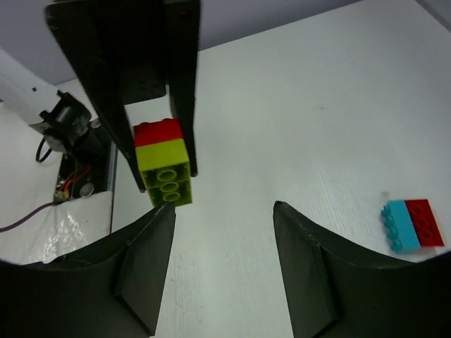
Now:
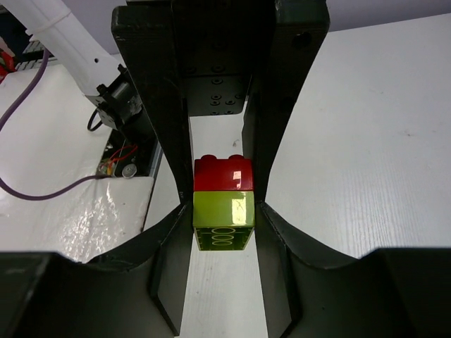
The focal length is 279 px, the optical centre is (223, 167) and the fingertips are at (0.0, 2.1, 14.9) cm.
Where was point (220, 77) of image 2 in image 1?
[140, 62]
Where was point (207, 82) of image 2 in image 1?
[132, 68]
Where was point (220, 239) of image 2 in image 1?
[168, 190]
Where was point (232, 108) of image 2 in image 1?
[158, 91]
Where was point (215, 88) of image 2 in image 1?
[139, 73]
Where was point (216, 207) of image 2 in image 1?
[155, 154]
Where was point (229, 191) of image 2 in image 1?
[164, 141]
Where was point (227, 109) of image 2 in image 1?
[154, 92]
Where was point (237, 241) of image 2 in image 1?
[183, 191]
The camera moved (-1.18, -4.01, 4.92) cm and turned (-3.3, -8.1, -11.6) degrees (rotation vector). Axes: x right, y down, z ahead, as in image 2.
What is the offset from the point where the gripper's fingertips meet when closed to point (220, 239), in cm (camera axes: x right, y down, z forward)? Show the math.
Same point in image 1: (168, 190)
Lens distortion: small
With the camera's turn undone = (168, 190) rotated by (3.3, 8.1, 11.6) degrees = (206, 166)
Disparity in y = 166 - 239 = -73 px
Pixels from centre = 166 - 167 = -1 px
Depth = (focal length * move down - pixels from centre * move ahead) / disparity = (279 * (-4.01) - (-1) * 4.92) / (-73) = (-1118.79 - (-4.92)) / (-73) = -1113.87 / (-73) = 15.3 cm
Right of the camera = (x - centre x) * depth / focal length = (220 - 223) * 15.3 / 279 = -0.2 cm
Down from the camera = (y - centre y) * depth / focal length = (239 - 167) * 15.3 / 279 = 3.9 cm
From the fingertips = (right, down, depth) - fingertips = (-0.2, 3.9, 15.3) - (0.0, 2.1, 14.9) = (-0.2, 1.8, 0.4) cm
Between the fingers? maybe
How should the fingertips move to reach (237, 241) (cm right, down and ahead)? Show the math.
Same point in image 1: (183, 191)
Lens distortion: small
With the camera's turn undone = (183, 191) rotated by (3.3, 8.1, 11.6) degrees = (220, 170)
Disparity in y = 170 - 241 = -71 px
Pixels from centre = 170 - 167 = 3 px
Depth = (focal length * move down - pixels from centre * move ahead) / disparity = (279 * (-4.01) - 3 * 4.92) / (-71) = (-1118.79 - 14.76) / (-71) = -1133.55 / (-71) = 16.0 cm
Right of the camera = (x - centre x) * depth / focal length = (237 - 223) * 16.0 / 279 = 0.8 cm
Down from the camera = (y - centre y) * depth / focal length = (241 - 167) * 16.0 / 279 = 4.2 cm
From the fingertips = (right, down, depth) - fingertips = (0.8, 4.2, 16.0) - (0.0, 2.1, 14.9) = (0.8, 2.1, 1.1) cm
Between the fingers? no
